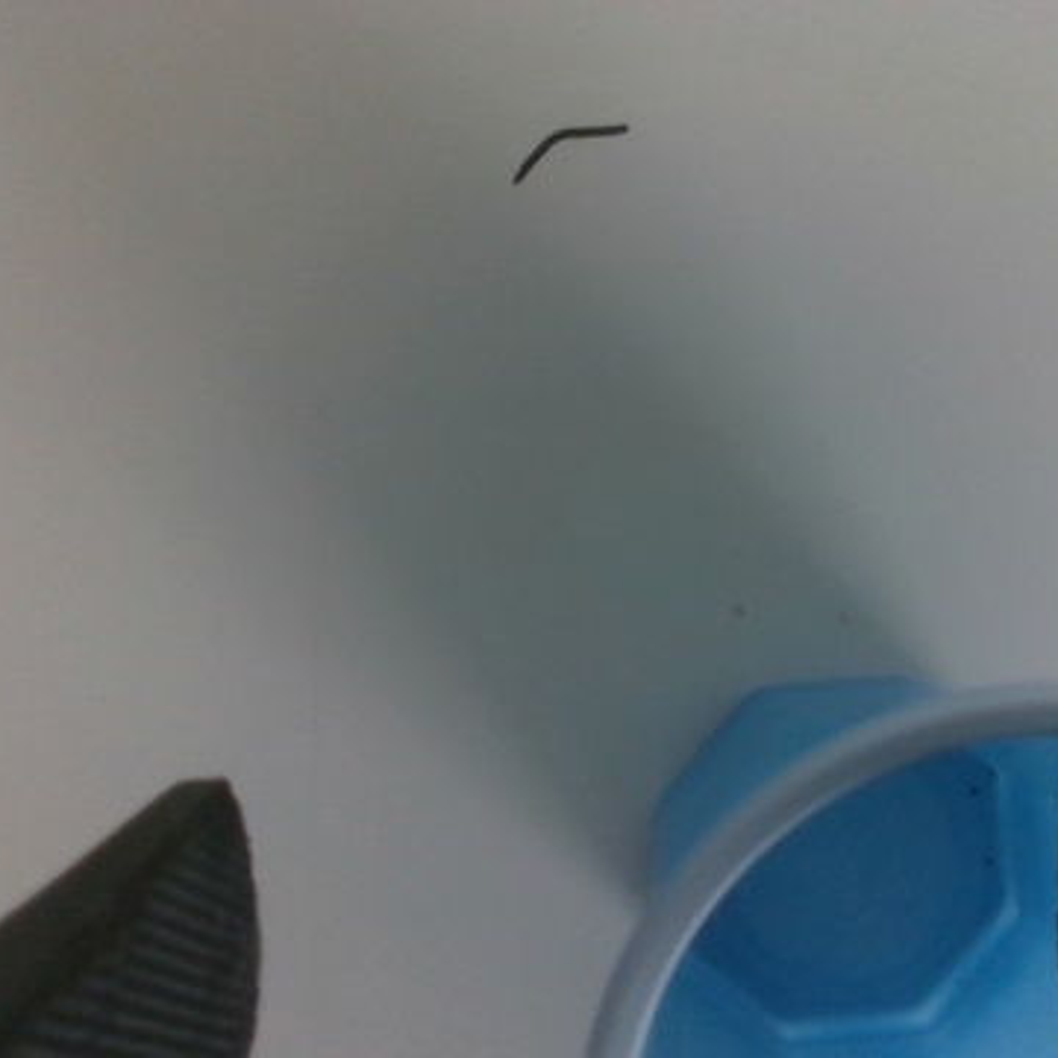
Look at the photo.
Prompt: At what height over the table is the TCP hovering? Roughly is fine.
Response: about 6 cm

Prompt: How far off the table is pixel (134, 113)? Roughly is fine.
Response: about 0 cm

